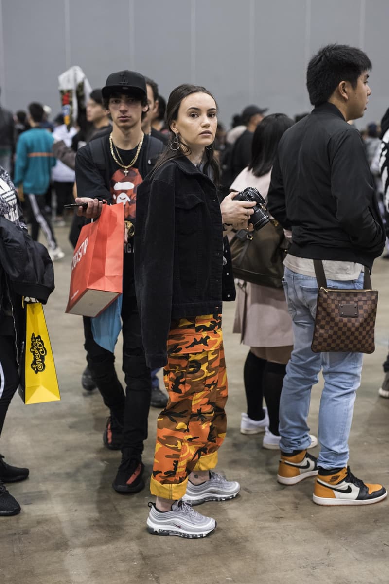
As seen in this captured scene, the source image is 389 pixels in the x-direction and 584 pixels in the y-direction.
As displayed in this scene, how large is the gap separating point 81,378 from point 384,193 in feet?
6.68

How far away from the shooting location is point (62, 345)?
4922 millimetres

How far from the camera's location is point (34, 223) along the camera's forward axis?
26.3ft

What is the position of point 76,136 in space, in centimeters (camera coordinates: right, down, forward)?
(-98, -130, 583)

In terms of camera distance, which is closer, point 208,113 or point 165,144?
point 208,113

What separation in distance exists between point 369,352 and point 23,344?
1323mm

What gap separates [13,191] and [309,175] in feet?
3.68

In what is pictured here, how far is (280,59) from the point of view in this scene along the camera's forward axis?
1386 centimetres

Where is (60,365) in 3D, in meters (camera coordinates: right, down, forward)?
(-0.86, 0.47, 4.51)

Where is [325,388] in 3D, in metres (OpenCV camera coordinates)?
(0.51, 0.37, 2.71)

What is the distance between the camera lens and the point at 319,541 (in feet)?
8.02

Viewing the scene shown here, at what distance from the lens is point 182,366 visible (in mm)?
2424

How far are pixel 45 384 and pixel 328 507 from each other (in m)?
1.19

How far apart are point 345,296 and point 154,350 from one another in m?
0.74

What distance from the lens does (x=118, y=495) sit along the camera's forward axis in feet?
9.26

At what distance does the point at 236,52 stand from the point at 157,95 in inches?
406

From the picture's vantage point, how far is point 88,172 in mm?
2904

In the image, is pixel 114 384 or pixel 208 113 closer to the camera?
pixel 208 113

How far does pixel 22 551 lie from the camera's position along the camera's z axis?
2402 millimetres

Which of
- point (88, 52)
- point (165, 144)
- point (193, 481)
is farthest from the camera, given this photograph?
point (88, 52)

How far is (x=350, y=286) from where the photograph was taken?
2.61 m

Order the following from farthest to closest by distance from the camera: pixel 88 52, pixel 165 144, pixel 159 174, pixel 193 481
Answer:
pixel 88 52, pixel 165 144, pixel 193 481, pixel 159 174
